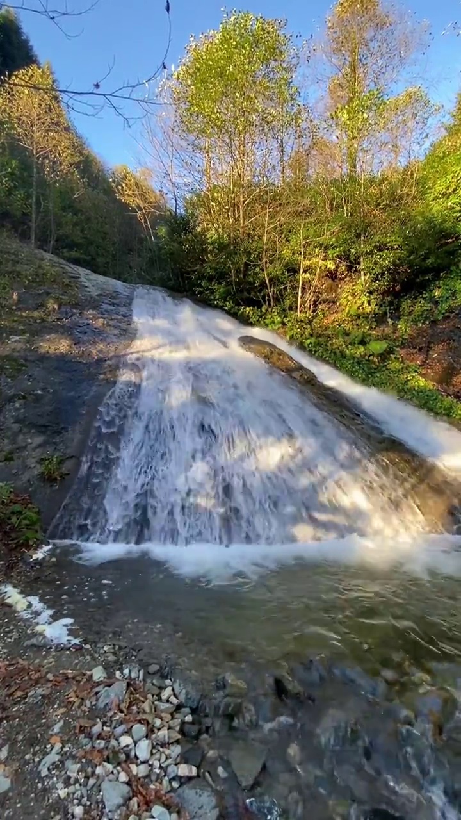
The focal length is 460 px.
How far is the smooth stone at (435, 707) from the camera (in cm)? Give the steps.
Edge pixels: (416, 702), (458, 702)
Actual size ≈ 24.4 cm
Apparent size = 458 - 416 = 42 px
Distance from the camera = focal length · actual size / apparent size = 460 · 24.4 / 42 = 267.2 cm
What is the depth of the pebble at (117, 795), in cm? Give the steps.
Edge pixels: (113, 780), (113, 811)
Actual size ≈ 14.3 cm
Apparent size = 811 - 780 = 31 px
Distance from the camera = focal length · actual size / apparent size = 460 · 14.3 / 31 = 212.2 cm
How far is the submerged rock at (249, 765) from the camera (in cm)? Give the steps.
Edge pixels: (247, 741), (247, 789)
Actual size ≈ 24.2 cm
Apparent size = 789 - 741 = 48 px
Distance from the camera = focal length · actual size / apparent size = 460 · 24.2 / 48 = 231.9 cm
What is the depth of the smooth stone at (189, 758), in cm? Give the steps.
Edge pixels: (197, 743), (191, 766)
Actual size ≈ 12.0 cm
Apparent size = √((197 - 191)² + (766 - 743)²) = 24 px
Distance from the camera = focal length · actual size / apparent size = 460 · 12.0 / 24 = 230.0 cm
